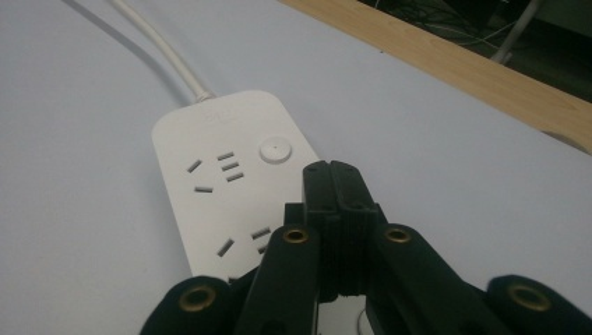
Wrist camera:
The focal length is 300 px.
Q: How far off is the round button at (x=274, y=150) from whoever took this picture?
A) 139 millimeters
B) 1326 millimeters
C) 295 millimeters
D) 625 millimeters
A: A
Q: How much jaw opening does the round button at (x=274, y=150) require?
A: 14 millimeters
